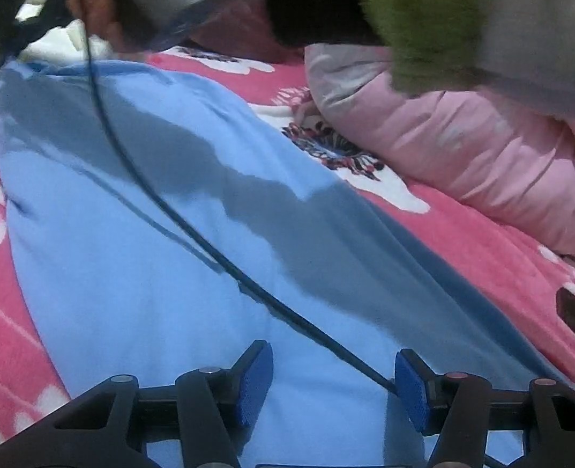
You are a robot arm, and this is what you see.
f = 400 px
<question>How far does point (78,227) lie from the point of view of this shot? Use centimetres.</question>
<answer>About 17.2 cm.</answer>
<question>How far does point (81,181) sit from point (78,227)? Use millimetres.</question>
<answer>About 39 mm.</answer>
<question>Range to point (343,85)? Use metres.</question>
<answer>About 0.398 m.</answer>
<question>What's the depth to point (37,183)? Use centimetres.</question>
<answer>About 18.4 cm.</answer>
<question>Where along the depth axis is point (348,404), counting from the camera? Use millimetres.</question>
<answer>About 145 mm.</answer>
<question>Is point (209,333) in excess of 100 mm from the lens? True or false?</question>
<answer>True.</answer>
